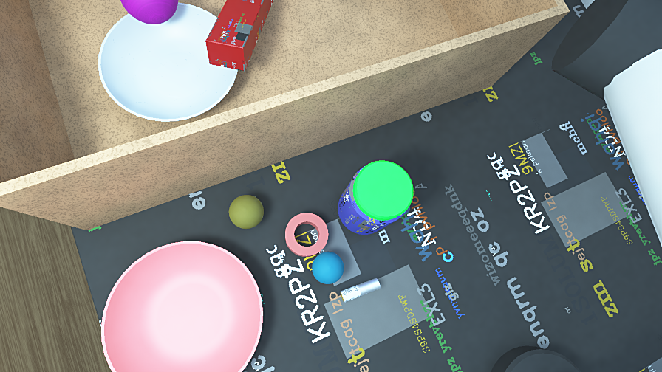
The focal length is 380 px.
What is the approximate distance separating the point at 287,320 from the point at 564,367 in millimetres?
342

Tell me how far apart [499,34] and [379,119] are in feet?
0.580

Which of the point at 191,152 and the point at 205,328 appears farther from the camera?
the point at 205,328

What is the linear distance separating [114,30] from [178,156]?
9.69 inches

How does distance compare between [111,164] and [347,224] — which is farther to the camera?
[347,224]

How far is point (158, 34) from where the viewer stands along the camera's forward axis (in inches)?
20.80

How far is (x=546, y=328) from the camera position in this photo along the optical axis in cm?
50.7

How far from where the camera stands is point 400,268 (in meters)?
0.504

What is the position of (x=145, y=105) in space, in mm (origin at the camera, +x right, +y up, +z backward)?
(-243, 106, -501)

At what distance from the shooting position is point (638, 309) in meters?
0.529

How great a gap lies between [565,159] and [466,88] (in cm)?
19.0

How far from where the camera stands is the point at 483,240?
1.730ft

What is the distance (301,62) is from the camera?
1.835 feet

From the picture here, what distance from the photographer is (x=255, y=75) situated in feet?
1.789

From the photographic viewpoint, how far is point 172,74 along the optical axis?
1.728 feet

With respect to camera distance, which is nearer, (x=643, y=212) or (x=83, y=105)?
(x=83, y=105)

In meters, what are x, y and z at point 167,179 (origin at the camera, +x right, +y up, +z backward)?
(-0.180, 0.007, -0.420)
